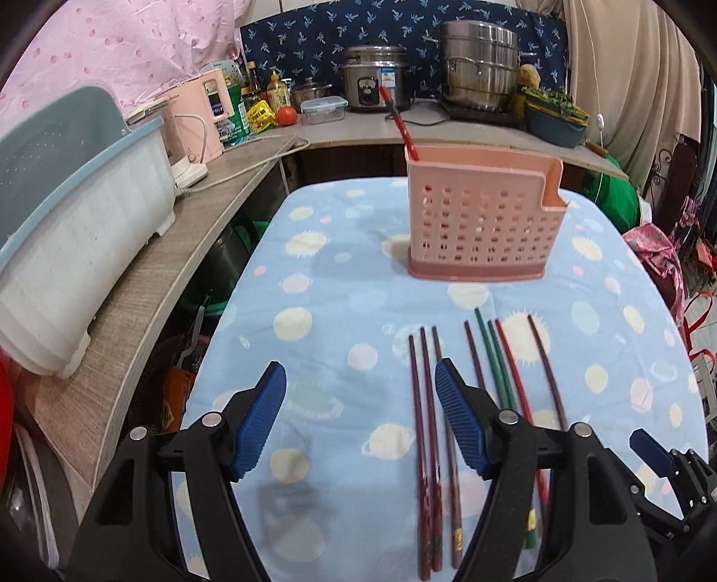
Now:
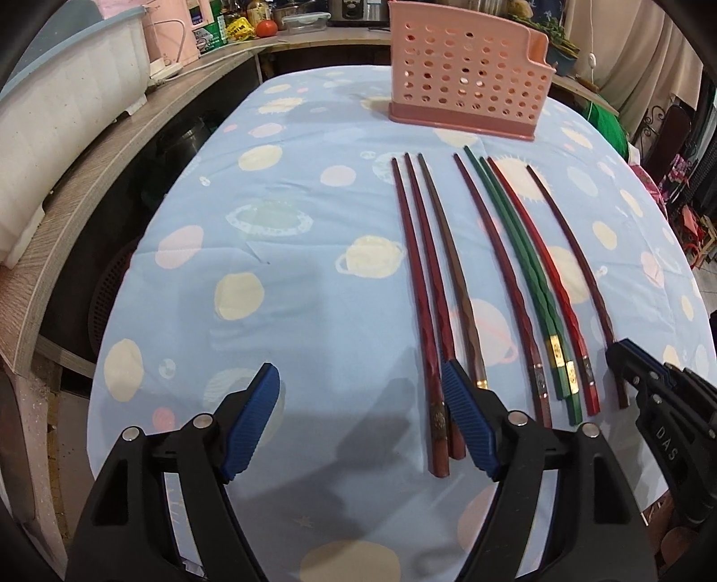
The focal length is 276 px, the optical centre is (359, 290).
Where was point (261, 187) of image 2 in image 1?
[297, 363]
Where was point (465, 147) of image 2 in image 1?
[476, 309]
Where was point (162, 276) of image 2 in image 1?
hidden
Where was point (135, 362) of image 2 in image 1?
hidden
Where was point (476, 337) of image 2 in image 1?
[458, 502]
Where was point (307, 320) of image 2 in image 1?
[340, 488]
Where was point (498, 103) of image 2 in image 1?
[510, 253]
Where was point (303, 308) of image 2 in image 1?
[338, 479]
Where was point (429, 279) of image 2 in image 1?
[429, 455]
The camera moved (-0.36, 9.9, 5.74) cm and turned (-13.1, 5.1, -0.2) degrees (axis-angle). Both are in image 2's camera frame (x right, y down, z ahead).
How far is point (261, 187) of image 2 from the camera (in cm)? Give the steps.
In image 1: (297, 363)
Lens distortion: too large to triangulate
Depth by eye ~ 21.3 cm
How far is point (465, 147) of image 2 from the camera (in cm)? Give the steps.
In image 1: (476, 309)
Lens distortion: too large to triangulate
Depth by eye ~ 23.6 cm
